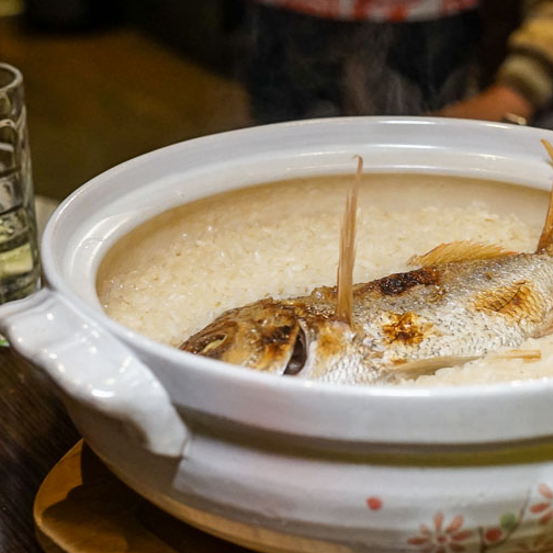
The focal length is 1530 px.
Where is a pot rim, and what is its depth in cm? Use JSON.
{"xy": [398, 391], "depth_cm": 56.8}
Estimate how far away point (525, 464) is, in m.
0.592
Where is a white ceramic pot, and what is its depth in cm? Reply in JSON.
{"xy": [395, 436], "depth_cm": 57.3}
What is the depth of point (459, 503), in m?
0.592
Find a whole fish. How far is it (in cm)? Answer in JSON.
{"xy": [417, 300], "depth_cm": 76.3}
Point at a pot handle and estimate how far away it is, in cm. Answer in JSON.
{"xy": [93, 369], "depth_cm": 59.8}
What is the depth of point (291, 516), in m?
0.602
